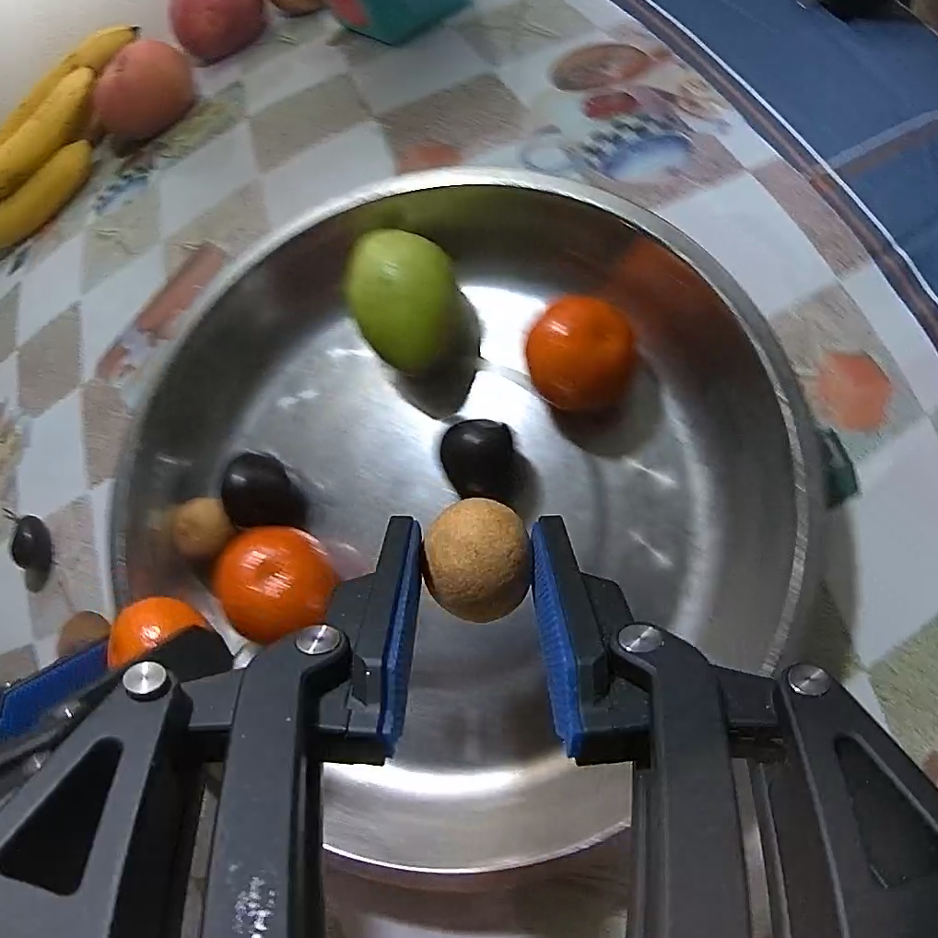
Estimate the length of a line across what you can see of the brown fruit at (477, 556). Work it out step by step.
Physical span ≈ 2.7 cm
Endpoints: (477, 498), (477, 622)
Apparent span = 622 − 498 = 124 px
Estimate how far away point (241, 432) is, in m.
0.214
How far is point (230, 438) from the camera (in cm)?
21.2
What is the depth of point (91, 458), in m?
0.233
